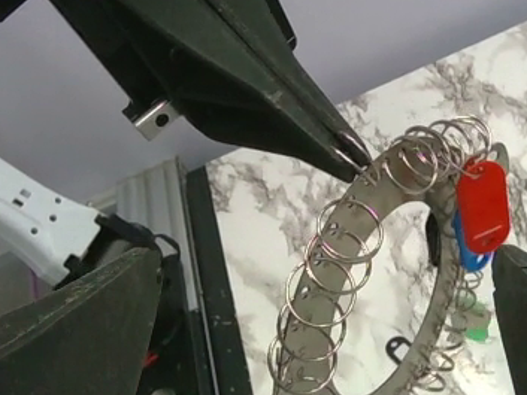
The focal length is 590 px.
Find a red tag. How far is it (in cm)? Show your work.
Pixel: (484, 204)
Endpoints: (457, 208), (508, 204)
Size in pixels = sqrt((508 - 457)^2 + (208 - 204)^2) = 51 px
Actual size ≈ 1.7 cm
Depth = focal length * actual size / size in pixels = 590 * 1.7 / 51 = 19.7 cm
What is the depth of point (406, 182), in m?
0.20
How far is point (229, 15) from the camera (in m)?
0.20
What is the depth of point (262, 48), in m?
0.20
